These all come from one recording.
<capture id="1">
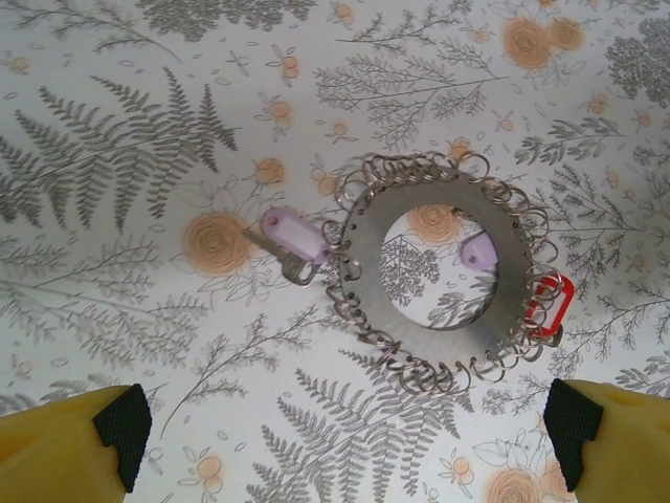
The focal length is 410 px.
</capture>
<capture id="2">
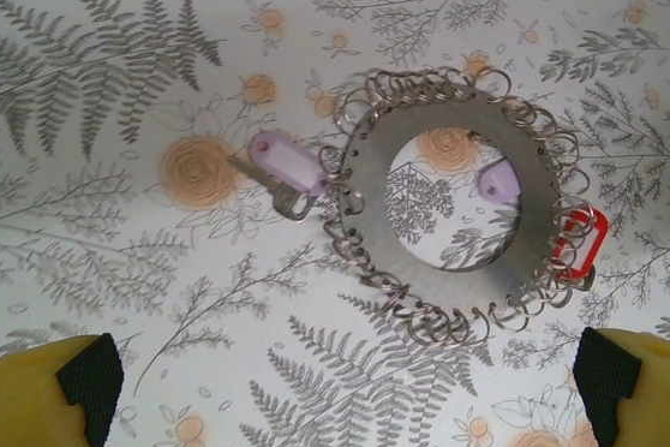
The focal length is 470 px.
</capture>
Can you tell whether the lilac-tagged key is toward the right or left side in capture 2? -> right
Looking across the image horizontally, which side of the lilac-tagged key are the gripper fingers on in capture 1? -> left
